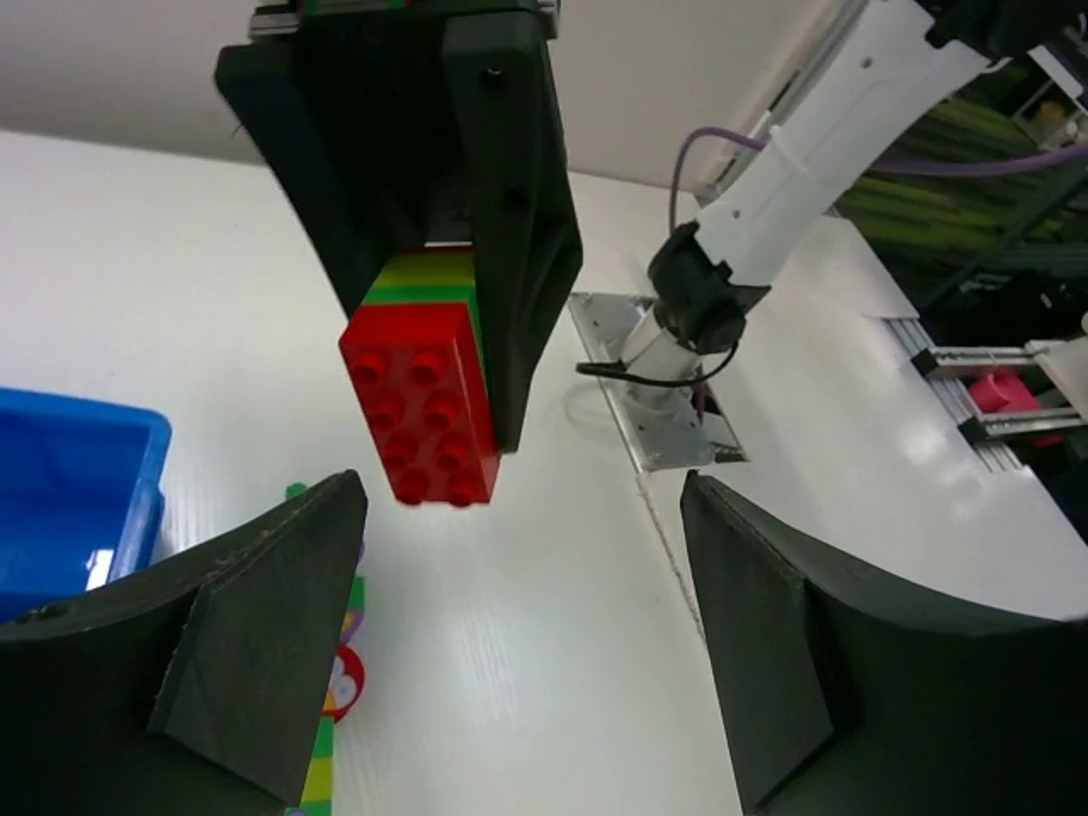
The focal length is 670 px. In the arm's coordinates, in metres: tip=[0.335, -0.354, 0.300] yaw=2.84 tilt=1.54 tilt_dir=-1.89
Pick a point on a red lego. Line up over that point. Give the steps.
Red lego: at (410, 352)
Spot straight below the gripper: (353, 750)
Gap right in the image ≈ -0.029 m (as if seen from straight overhead; perspective puts the point's pixel right of the landing spot)
Gap up in the image ≈ 0.041 m
Image right, in the arm's axes = (cos(yaw), sin(yaw)) = (cos(2.84), sin(2.84)) = (-0.955, 0.297)
Image up, in the arm's axes = (-sin(yaw), cos(yaw)) = (-0.297, -0.955)
Move = gap right × image right + gap up × image up = -0.029 × (-0.955, 0.297) + 0.041 × (-0.297, -0.955) = (0.016, -0.048) m
New position = tip + move = (0.335, -0.354) + (0.016, -0.048) = (0.351, -0.402) m
Distance to move = √(0.016² + (-0.048)²) = 0.051 m
Lined up before moving (within 0.02 m)? 0.051 ≥ 0.02, so no
